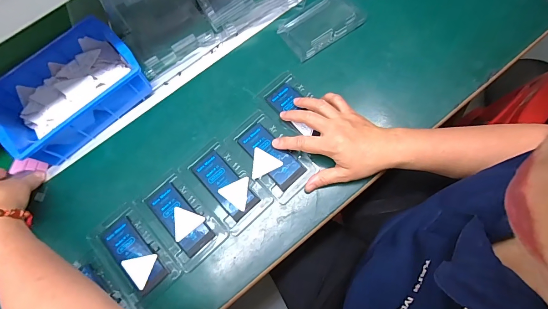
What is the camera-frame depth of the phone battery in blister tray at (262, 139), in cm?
43.6
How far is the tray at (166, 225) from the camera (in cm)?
42.0
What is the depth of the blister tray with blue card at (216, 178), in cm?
42.9
